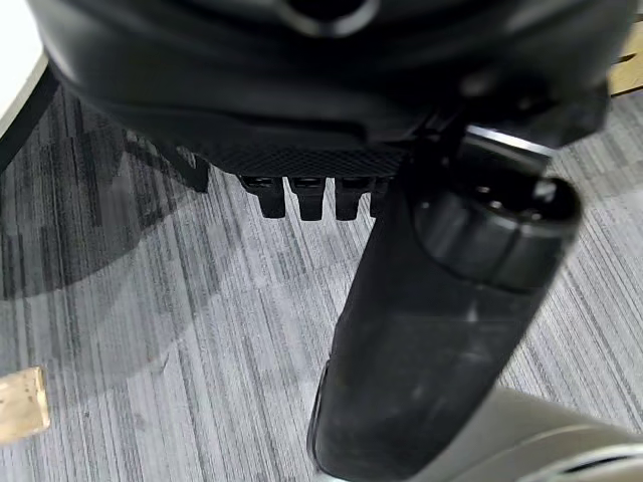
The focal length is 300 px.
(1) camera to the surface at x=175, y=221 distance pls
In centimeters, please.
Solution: ~69.0 centimeters
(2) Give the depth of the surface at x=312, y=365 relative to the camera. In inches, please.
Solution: ~23.6 inches
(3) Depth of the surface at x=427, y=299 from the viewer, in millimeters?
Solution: ~51 millimeters
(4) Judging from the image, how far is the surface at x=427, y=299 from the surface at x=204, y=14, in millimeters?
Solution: ~53 millimeters
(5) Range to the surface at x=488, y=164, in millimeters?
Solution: ~50 millimeters
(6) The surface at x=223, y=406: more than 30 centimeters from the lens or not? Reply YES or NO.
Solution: YES
